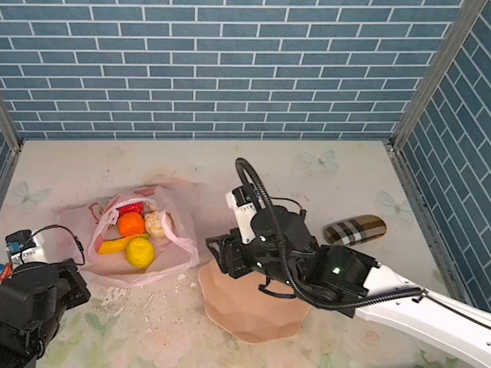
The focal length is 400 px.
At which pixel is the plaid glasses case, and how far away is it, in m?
(354, 230), 0.992 m
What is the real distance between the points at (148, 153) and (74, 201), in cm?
26.6
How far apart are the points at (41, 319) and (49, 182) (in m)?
0.665
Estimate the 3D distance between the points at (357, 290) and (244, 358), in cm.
41.9
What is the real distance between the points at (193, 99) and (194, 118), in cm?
7.8
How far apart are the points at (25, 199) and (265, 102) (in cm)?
72.5
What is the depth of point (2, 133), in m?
1.209
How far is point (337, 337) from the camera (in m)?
0.865
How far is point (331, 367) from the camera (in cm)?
82.9
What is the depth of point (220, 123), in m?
1.221
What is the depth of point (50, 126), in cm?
123.5
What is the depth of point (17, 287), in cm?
49.0
